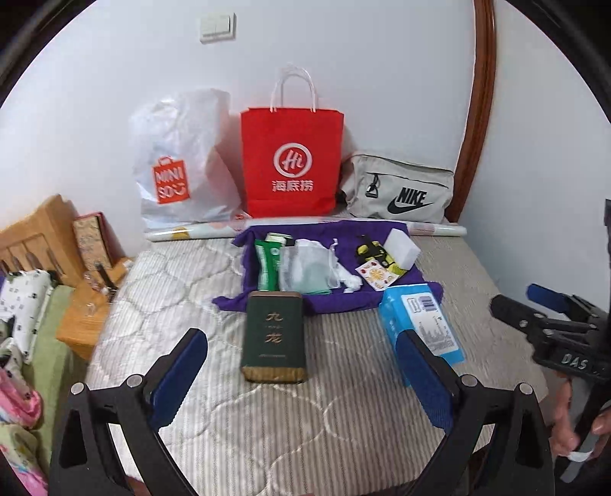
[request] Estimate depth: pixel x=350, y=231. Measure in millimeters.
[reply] 519 millimeters
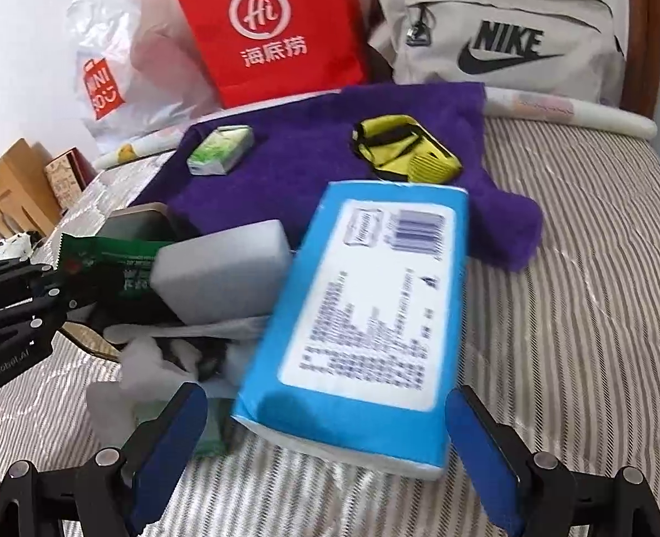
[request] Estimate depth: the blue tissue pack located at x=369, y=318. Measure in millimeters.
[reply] 145 millimeters
